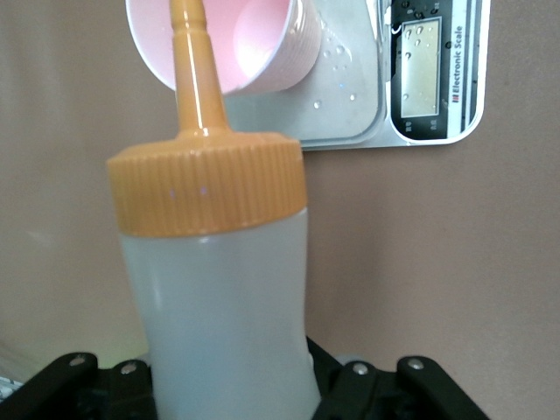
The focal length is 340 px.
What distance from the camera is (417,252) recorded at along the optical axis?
24.5 cm

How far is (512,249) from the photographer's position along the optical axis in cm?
22.3

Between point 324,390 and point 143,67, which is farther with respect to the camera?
point 143,67

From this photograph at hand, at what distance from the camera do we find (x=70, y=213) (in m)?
0.361

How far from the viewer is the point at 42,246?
392 millimetres

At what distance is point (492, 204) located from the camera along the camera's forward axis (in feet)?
0.724

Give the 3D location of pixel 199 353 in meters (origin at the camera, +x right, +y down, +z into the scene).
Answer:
(-0.021, 0.036, 0.085)

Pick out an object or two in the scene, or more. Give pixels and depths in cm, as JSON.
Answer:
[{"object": "scale", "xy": [420, 78], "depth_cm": 20.0}, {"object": "sauce", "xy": [215, 298], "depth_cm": 8.1}, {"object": "pink cup", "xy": [254, 43], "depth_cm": 21.3}]

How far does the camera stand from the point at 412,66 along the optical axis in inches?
7.87

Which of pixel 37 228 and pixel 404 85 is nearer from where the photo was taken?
pixel 404 85

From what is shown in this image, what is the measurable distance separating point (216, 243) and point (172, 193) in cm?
1.5

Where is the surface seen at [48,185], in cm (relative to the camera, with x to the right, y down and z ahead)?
(-25.3, -2.8, 36.3)

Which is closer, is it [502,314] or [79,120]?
[502,314]

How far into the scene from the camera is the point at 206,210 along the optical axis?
0.074m

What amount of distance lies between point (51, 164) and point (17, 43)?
0.387ft

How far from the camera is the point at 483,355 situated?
0.246 m

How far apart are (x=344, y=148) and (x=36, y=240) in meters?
0.378

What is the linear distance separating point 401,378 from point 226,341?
5.5cm
